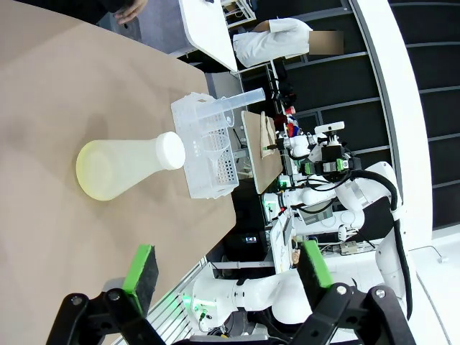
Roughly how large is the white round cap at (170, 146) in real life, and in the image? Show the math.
True span ≈ 5.1 cm
Edges: (170, 131), (170, 169)
Span in the image = 169 − 131 = 38 px
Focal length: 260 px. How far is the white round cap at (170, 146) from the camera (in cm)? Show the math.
Distance from the camera = focal length × true span / span in the image = 260 × 5.1 / 38 = 34.9 cm
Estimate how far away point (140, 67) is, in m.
0.570
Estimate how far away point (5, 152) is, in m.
0.251
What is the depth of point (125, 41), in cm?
51.9
